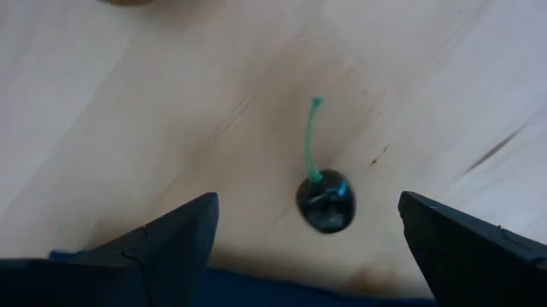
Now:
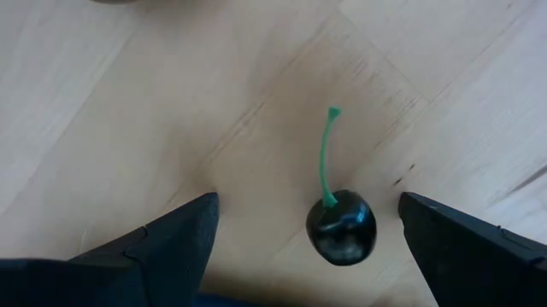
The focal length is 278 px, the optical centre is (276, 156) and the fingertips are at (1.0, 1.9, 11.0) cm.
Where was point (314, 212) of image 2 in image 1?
[302, 188]
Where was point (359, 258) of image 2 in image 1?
[341, 226]
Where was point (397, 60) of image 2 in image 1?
[370, 57]
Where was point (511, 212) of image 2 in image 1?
[469, 188]
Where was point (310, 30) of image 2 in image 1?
[295, 30]
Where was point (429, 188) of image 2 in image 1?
[401, 167]
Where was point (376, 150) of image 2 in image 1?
[356, 134]
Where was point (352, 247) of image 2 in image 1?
[335, 217]
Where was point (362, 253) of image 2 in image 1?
[344, 222]
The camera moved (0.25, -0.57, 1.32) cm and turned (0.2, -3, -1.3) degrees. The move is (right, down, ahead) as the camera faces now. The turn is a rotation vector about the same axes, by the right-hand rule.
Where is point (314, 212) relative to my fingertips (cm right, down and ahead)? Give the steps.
In image 1: (302, 188)
Lens distortion: small
With the camera's turn undone = (302, 188) rotated by (-0.2, 3, 1.3) degrees = (316, 190)
Parallax in y = 190 - 212 = -22 px
Pixels from centre = 190 - 156 = 34 px
Depth = (focal length * move down - pixels from centre * move ahead) / parallax = (278 * (-0.57) - 34 * 1.32) / (-22) = (-158.46 - 44.88) / (-22) = -203.34 / (-22) = 9.2 cm
Right of the camera = (x - centre x) * depth / focal length = (314 - 276) * 9.2 / 278 = 1.3 cm
Down from the camera = (y - centre y) * depth / focal length = (212 - 156) * 9.2 / 278 = 1.9 cm
Offset = (right, down, depth) - fingertips = (1.3, 1.9, 9.2) - (1.0, 1.9, 11.0) = (0.3, 0.0, -1.8) cm
Between the fingers? yes
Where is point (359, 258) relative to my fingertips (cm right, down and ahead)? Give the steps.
In image 1: (341, 226)
Lens distortion: small
With the camera's turn undone = (341, 226) rotated by (-0.2, 3, 1.3) degrees = (355, 230)
Parallax in y = 230 - 258 = -28 px
Pixels from centre = 230 - 156 = 74 px
Depth = (focal length * move down - pixels from centre * move ahead) / parallax = (278 * (-0.57) - 74 * 1.32) / (-28) = (-158.46 - 97.68) / (-28) = -256.14 / (-28) = 9.1 cm
Right of the camera = (x - centre x) * depth / focal length = (359 - 276) * 9.1 / 278 = 2.7 cm
Down from the camera = (y - centre y) * depth / focal length = (258 - 156) * 9.1 / 278 = 3.3 cm
Offset = (right, down, depth) - fingertips = (2.7, 3.3, 9.1) - (1.0, 1.9, 11.0) = (1.7, 1.4, -1.9) cm
Between the fingers? yes
